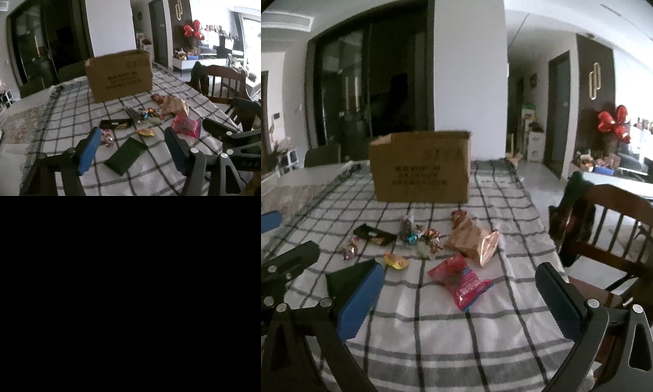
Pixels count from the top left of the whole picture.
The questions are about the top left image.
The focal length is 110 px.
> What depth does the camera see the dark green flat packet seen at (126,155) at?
20.8 centimeters
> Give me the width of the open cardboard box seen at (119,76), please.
22.8 centimeters
